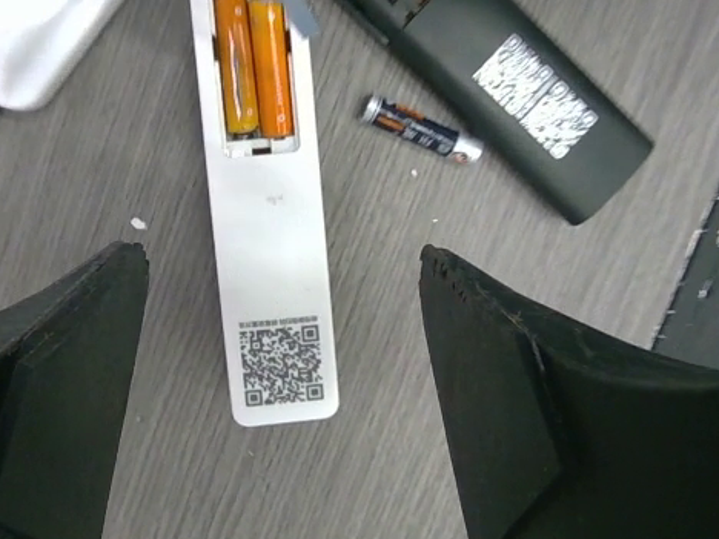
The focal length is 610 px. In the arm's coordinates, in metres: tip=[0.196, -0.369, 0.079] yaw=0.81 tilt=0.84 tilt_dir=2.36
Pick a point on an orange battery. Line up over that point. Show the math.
Orange battery: pixel (269, 42)
Spot straight below the gripper: (280, 237)
Offset right in the picture: about -0.003 m
Offset up in the picture: about 0.060 m
Picture right, in the arm's axes = (cos(yaw), sin(yaw)) = (cos(0.81), sin(0.81)) = (0.689, 0.724)
Picture up, in the arm's axes = (-sin(yaw), cos(yaw)) = (-0.724, 0.689)
Move = offset right * picture right + offset up * picture up = -0.003 * (0.689, 0.724) + 0.060 * (-0.724, 0.689) = (-0.046, 0.039) m
Target = tip + move = (0.196, -0.369) + (-0.046, 0.039) = (0.150, -0.330) m
Distance to move = sqrt((-0.046)^2 + 0.039^2) = 0.060 m
Lined up before the move (within 0.02 m)? 0.060 >= 0.02, so no
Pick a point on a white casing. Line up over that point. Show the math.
White casing: pixel (16, 0)
Spot straight below the gripper: (280, 237)
Offset right in the picture: about -0.080 m
Offset up in the picture: about 0.073 m
Picture right, in the arm's axes = (cos(yaw), sin(yaw)) = (cos(0.81), sin(0.81)) = (0.689, 0.724)
Picture up, in the arm's axes = (-sin(yaw), cos(yaw)) = (-0.724, 0.689)
Move = offset right * picture right + offset up * picture up = -0.080 * (0.689, 0.724) + 0.073 * (-0.724, 0.689) = (-0.108, -0.008) m
Target = tip + move = (0.196, -0.369) + (-0.108, -0.008) = (0.088, -0.377) m
Distance to move = sqrt((-0.108)^2 + (-0.008)^2) = 0.108 m
Lined up before the move (within 0.02 m)? 0.108 >= 0.02, so no
